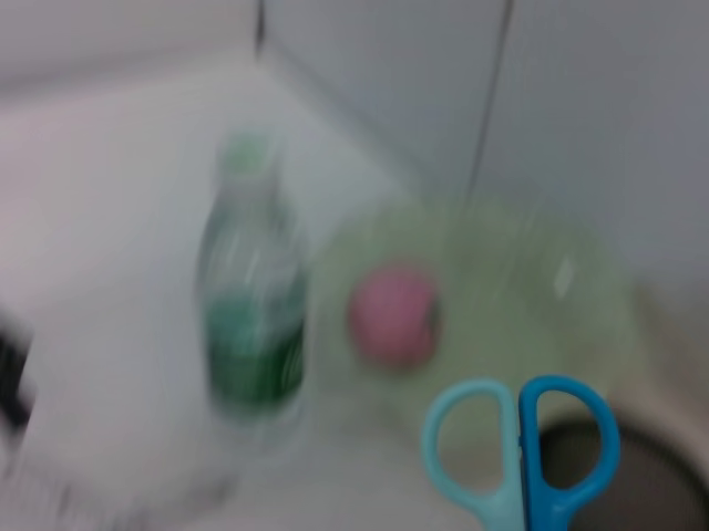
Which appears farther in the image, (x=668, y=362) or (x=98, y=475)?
(x=668, y=362)

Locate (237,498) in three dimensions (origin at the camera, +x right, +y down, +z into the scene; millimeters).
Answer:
(-74, 138, 404)

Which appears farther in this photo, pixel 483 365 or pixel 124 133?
pixel 124 133

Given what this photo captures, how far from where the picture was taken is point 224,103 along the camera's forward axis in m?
0.816

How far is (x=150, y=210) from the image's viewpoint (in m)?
0.627

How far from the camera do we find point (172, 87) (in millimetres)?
838

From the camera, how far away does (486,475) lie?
1.391 ft

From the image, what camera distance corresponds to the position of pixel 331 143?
0.749 meters

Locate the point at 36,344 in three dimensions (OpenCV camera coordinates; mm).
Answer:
(-238, 56, 495)

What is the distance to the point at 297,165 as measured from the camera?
2.327 ft

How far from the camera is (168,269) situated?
56.1 cm

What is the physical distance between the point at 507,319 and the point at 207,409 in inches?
9.20

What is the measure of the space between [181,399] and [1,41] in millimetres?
506

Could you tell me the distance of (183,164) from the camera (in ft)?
2.284

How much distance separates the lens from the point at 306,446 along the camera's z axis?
429 mm

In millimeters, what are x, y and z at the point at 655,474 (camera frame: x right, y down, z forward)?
(189, 134, 437)

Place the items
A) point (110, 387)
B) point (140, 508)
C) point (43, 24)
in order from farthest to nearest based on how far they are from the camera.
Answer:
1. point (43, 24)
2. point (110, 387)
3. point (140, 508)

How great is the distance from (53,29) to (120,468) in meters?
0.545

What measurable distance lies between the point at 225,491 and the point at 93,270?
0.241 m

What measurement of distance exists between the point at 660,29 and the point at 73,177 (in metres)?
0.530

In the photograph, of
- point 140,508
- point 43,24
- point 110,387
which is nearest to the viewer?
point 140,508

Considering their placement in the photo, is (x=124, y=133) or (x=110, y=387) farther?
(x=124, y=133)

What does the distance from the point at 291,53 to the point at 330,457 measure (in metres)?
0.568
